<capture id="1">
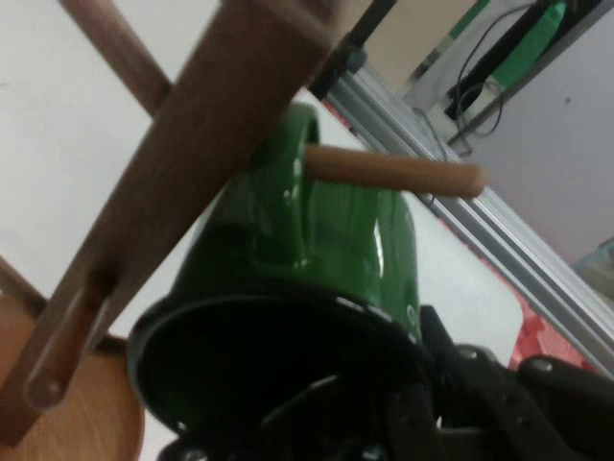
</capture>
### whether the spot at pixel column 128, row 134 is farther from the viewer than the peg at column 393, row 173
Yes.

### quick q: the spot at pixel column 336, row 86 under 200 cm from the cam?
Yes.

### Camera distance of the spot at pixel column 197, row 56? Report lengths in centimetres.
I'd estimate 12.1 cm.

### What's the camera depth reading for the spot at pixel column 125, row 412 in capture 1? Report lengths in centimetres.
I'd estimate 35.9 cm.

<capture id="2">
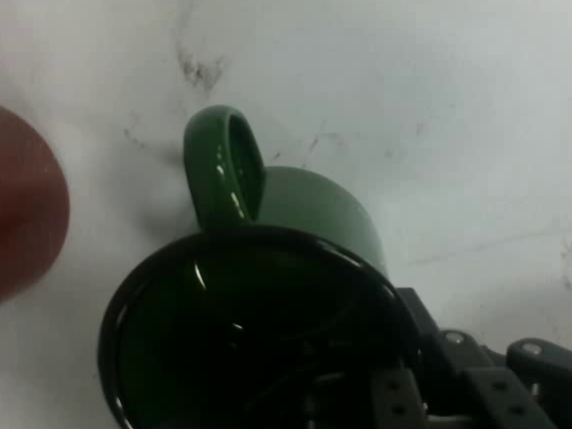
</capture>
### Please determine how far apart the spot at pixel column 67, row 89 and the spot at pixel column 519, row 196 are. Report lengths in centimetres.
Roughly 19.5 cm in a straight line.

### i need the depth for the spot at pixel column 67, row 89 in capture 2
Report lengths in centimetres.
Looks like 25.5 cm.

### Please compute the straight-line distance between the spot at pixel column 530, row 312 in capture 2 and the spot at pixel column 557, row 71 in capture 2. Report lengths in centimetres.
Just about 10.3 cm.

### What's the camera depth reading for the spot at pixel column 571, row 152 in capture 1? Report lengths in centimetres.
Roughly 97.1 cm from the viewpoint.

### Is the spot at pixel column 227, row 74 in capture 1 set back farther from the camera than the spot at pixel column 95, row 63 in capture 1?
No.

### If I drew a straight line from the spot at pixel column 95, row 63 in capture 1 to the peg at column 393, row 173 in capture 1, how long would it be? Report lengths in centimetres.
Looks like 46.0 cm.

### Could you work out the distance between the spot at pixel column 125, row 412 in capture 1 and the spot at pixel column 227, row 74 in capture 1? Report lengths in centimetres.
It comes to 29.4 cm.

